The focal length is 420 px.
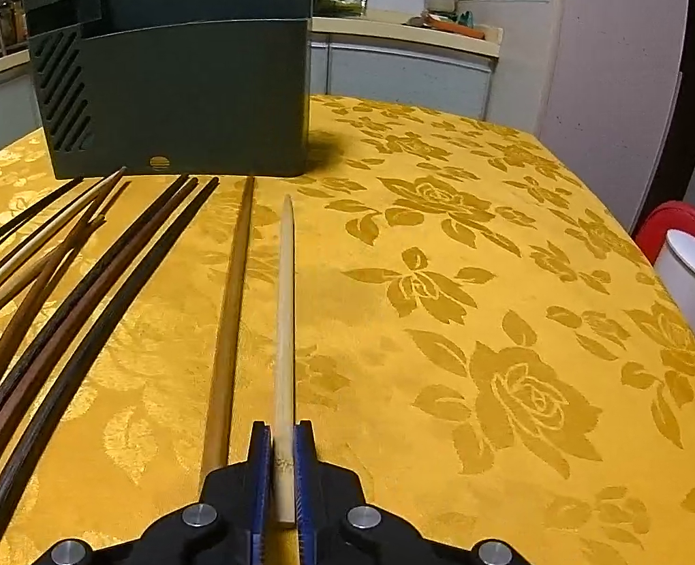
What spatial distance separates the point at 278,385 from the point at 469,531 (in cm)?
8.1

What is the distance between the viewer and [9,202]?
0.248 meters

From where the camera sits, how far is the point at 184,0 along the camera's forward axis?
0.788 ft

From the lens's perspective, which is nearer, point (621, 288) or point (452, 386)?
point (452, 386)

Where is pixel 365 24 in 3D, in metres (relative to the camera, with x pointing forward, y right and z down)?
(0.818, 0.062, -0.581)

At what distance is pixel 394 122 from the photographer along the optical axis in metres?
0.448

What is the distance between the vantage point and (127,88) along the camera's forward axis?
24.2 cm

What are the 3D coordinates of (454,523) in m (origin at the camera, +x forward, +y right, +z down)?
(0.109, 0.035, 0.071)

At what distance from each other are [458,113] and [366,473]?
98.3cm

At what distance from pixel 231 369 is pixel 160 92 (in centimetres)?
20.9

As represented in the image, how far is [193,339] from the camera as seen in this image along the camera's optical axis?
15.8cm

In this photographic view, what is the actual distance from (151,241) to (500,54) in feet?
3.058

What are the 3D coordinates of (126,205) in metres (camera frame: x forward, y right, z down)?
(0.243, -0.140, -0.054)

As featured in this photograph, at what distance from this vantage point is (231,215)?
240 mm

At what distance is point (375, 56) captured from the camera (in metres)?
0.864

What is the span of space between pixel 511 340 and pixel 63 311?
0.656 feet

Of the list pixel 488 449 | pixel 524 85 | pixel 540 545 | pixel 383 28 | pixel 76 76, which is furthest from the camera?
pixel 383 28

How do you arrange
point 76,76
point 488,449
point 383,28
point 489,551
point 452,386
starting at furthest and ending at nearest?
point 383,28 → point 76,76 → point 452,386 → point 488,449 → point 489,551

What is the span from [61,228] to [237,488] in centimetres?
22.5

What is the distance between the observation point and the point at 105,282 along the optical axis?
0.569 ft

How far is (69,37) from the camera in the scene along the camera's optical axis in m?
0.210

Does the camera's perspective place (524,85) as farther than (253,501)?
Yes

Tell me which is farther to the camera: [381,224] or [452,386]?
[381,224]
